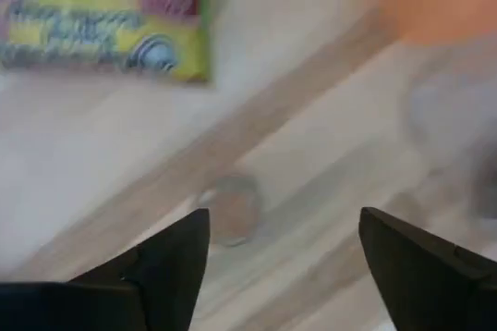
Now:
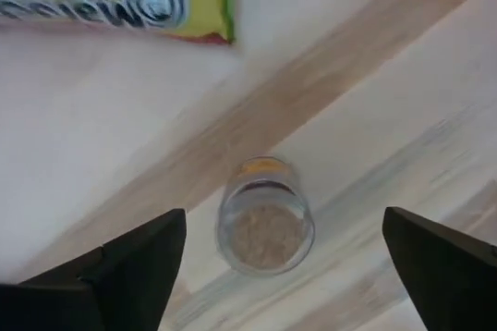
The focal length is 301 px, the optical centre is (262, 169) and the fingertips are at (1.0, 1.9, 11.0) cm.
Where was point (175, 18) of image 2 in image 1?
[170, 65]
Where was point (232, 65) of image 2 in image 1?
[207, 99]
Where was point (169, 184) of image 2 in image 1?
[153, 192]
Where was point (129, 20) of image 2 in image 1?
[137, 67]
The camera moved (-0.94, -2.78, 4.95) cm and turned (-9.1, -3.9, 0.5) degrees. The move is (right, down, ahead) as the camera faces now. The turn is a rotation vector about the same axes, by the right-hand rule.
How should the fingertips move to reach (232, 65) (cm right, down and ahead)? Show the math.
In image 1: (207, 99)
Lens distortion: small
With the camera's turn undone = (207, 99) rotated by (9.1, 3.9, -0.5) degrees = (225, 48)
Disparity in y = 48 - 65 = -17 px
Pixels from centre = 48 - 169 = -121 px
Depth = (focal length · move down - pixels from centre · move ahead) / disparity = (301 · (-2.78) - (-121) · 4.95) / (-17) = (-836.78 - (-598.95)) / (-17) = -237.83 / (-17) = 14.0 cm
Right of the camera = (x - centre x) · depth / focal length = (232 - 262) · 14.0 / 301 = -1.4 cm
Down from the camera = (y - centre y) · depth / focal length = (65 - 169) · 14.0 / 301 = -4.8 cm
From the fingertips = (right, down, depth) - fingertips = (-1.4, -4.8, 14.0) - (1.0, 1.9, 11.0) = (-2.4, -6.7, 3.0) cm
If I closed now, would that point be between the fingertips? no
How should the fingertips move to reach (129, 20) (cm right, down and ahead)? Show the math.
In image 1: (137, 67)
Lens distortion: small
With the camera's turn undone = (137, 67) rotated by (9.1, 3.9, -0.5) degrees = (152, 15)
Disparity in x = 152 - 129 = 23 px
Pixels from centre = 152 - 262 = -110 px
Depth = (focal length · move right - pixels from centre · move ahead) / disparity = (301 · (-0.94) - (-110) · 4.95) / 23 = (-282.94 - (-544.5)) / 23 = 261.56 / 23 = 11.4 cm
Right of the camera = (x - centre x) · depth / focal length = (129 - 262) · 11.4 / 301 = -5.0 cm
Down from the camera = (y - centre y) · depth / focal length = (20 - 169) · 11.4 / 301 = -5.6 cm
From the fingertips = (right, down, depth) - fingertips = (-5.0, -5.6, 11.4) - (1.0, 1.9, 11.0) = (-6.0, -7.5, 0.4) cm
If I closed now, would that point be between the fingertips? no
